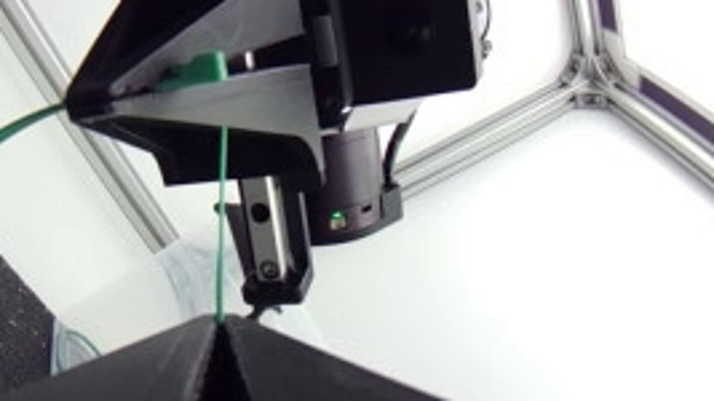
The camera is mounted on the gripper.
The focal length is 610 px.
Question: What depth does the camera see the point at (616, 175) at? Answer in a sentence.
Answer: The distance between the camera and the point at (616, 175) comes out to 86.7 cm.

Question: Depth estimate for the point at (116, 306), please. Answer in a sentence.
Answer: Relative to the camera, the point at (116, 306) sits at a depth of 42.2 cm.

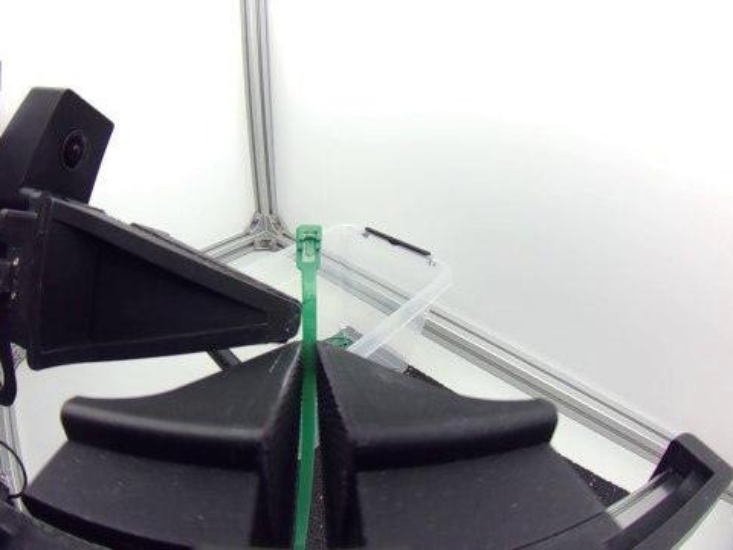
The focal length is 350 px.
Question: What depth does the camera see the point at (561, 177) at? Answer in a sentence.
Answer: The distance between the camera and the point at (561, 177) comes out to 38.8 cm.

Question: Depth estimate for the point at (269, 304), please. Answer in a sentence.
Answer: Relative to the camera, the point at (269, 304) sits at a depth of 11.6 cm.

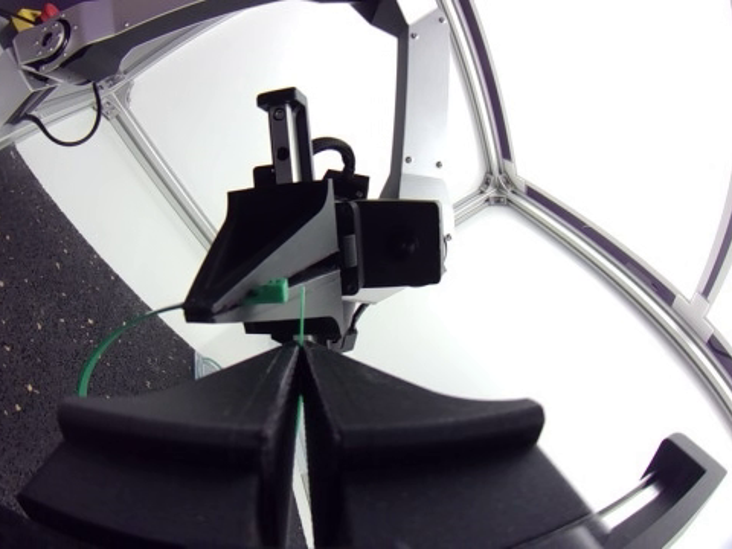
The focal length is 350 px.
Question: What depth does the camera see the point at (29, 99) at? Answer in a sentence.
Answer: The distance between the camera and the point at (29, 99) comes out to 17.3 cm.

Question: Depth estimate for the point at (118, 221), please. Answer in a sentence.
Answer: Relative to the camera, the point at (118, 221) sits at a depth of 39.6 cm.

